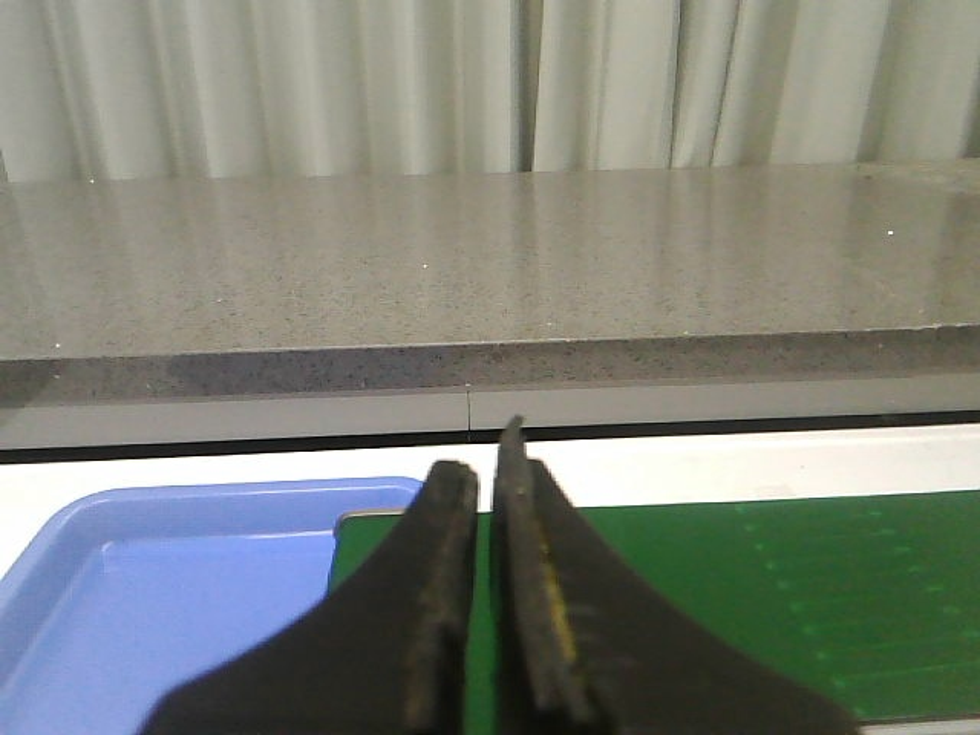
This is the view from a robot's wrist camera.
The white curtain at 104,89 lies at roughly 1076 millimeters from the camera.
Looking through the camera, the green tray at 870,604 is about 369 millimeters away.
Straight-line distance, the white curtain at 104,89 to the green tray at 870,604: 1126 millimeters.
